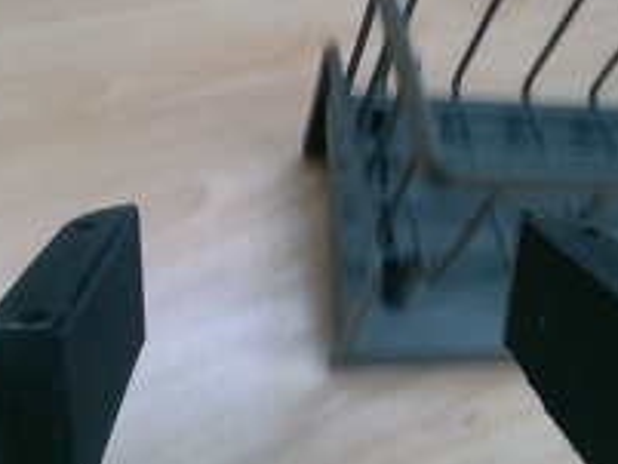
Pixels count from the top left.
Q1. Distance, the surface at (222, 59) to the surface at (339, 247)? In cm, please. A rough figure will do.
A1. 11 cm

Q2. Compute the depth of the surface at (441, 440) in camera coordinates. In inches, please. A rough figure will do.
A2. 8 in

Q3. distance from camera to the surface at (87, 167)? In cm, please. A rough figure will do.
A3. 24 cm

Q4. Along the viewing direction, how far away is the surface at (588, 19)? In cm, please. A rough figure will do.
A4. 35 cm

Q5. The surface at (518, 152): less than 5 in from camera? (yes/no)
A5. No

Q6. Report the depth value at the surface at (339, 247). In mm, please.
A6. 215 mm

